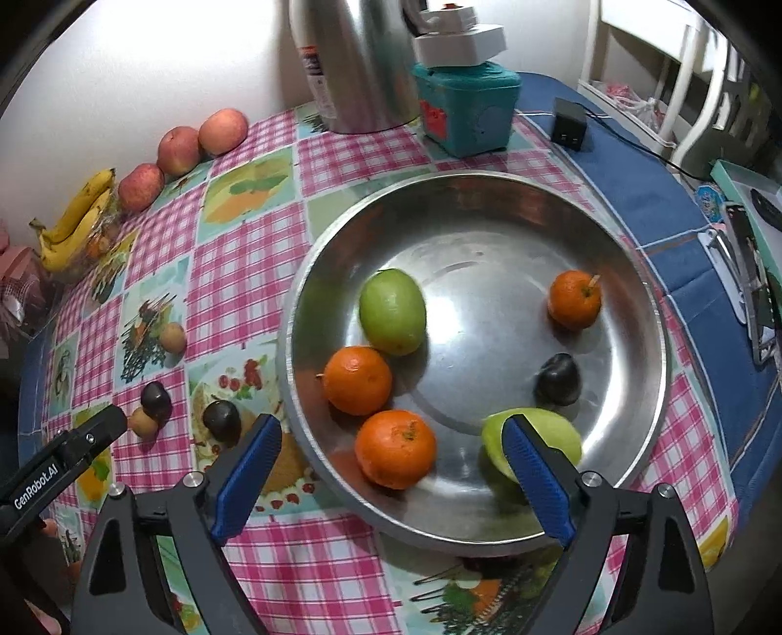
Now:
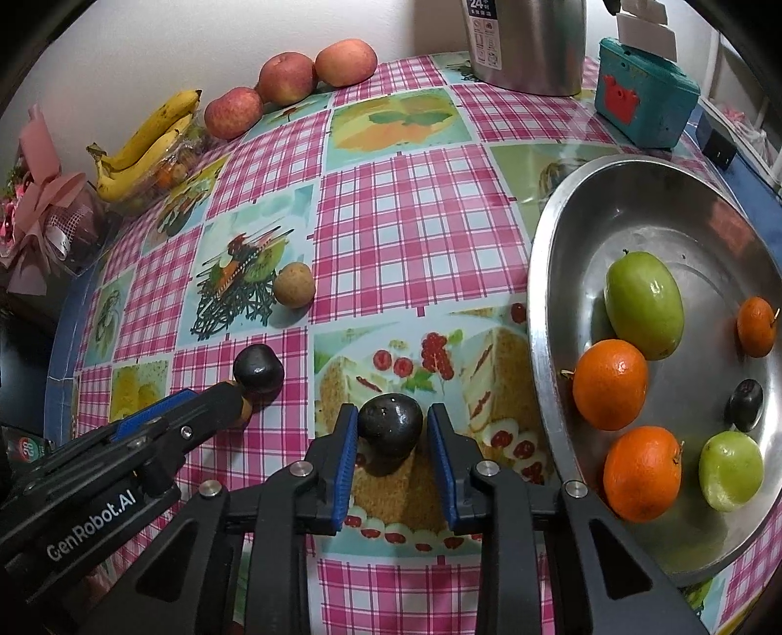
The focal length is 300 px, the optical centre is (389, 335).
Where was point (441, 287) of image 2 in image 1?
[256, 326]
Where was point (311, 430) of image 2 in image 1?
[190, 433]
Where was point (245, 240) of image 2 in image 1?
[149, 305]
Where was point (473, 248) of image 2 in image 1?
[279, 293]
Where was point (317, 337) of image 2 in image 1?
[190, 371]
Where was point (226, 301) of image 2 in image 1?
[140, 353]
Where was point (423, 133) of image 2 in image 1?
[263, 198]
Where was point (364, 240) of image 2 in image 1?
[215, 298]
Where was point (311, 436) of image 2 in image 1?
[190, 437]
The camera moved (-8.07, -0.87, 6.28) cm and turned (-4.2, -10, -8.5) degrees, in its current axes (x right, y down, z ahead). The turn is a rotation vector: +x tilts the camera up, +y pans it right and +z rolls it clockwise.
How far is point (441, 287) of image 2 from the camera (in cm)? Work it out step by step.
Match in image 1: (256, 326)
Lens distortion: too large to triangulate
Depth ~ 14.4 cm
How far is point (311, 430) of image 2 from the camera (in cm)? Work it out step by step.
Match in image 1: (190, 433)
Lens distortion: too large to triangulate
Depth ~ 13.7 cm
